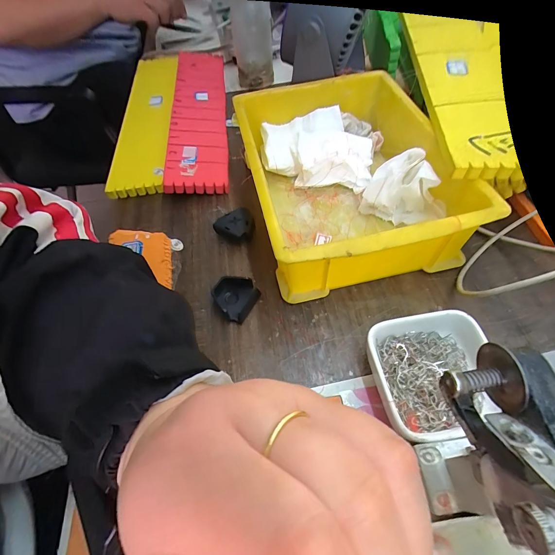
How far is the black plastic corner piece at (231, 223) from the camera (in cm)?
32.7
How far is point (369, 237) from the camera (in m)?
0.283
